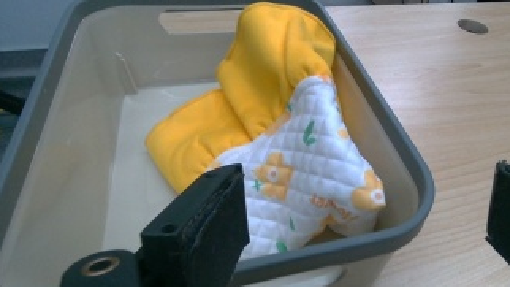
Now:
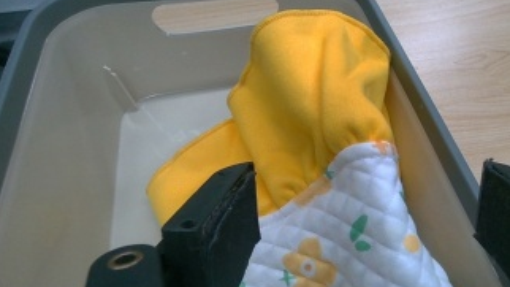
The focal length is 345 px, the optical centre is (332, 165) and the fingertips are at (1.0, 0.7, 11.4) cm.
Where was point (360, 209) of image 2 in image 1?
[309, 118]
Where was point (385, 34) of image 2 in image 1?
[332, 29]
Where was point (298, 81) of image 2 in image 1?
[270, 43]
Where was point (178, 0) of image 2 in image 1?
[179, 7]
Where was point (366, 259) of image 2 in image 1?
[313, 148]
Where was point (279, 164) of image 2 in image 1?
[254, 110]
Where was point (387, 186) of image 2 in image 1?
[327, 101]
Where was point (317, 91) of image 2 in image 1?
[283, 49]
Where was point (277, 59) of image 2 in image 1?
[256, 30]
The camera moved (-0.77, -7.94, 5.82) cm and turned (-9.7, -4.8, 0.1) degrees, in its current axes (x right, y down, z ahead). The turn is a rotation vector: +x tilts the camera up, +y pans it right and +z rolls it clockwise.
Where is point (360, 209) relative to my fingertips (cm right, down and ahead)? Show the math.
Match in image 1: (309, 118)
Lens distortion: small
With the camera's turn undone = (309, 118) rotated by (9.7, 4.8, -0.1) degrees = (338, 57)
Parallax in y = 57 - 209 = -152 px
Pixels from centre = 57 - 165 = -108 px
Depth = (focal length · move down - pixels from centre · move ahead) / parallax = (345 · (-7.94) - (-108) · 5.82) / (-152) = (-2739.3 - (-628.56)) / (-152) = -2110.74 / (-152) = 13.9 cm
Right of the camera = (x - centre x) · depth / focal length = (360 - 332) · 13.9 / 345 = 1.1 cm
Down from the camera = (y - centre y) · depth / focal length = (209 - 165) · 13.9 / 345 = 1.8 cm
Offset = (right, down, depth) - fingertips = (1.1, 1.8, 13.9) - (1.0, 0.7, 11.4) = (0.1, 1.1, 2.5) cm
Between the fingers? no
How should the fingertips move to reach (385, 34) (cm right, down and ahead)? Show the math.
Match in image 1: (332, 29)
Lens distortion: small
With the camera's turn undone = (332, 29) rotated by (9.7, 4.8, -0.1) degrees = (362, -45)
Parallax in y = -45 - 34 = -79 px
Pixels from centre = -45 - 165 = -210 px
Depth = (focal length · move down - pixels from centre · move ahead) / parallax = (345 · (-7.94) - (-210) · 5.82) / (-79) = (-2739.3 - (-1222.2)) / (-79) = -1517.1 / (-79) = 19.2 cm
Right of the camera = (x - centre x) · depth / focal length = (385 - 332) · 19.2 / 345 = 2.9 cm
Down from the camera = (y - centre y) · depth / focal length = (34 - 165) · 19.2 / 345 = -7.3 cm
Offset = (right, down, depth) - fingertips = (2.9, -7.3, 19.2) - (1.0, 0.7, 11.4) = (1.9, -8.0, 7.8) cm
Between the fingers? no
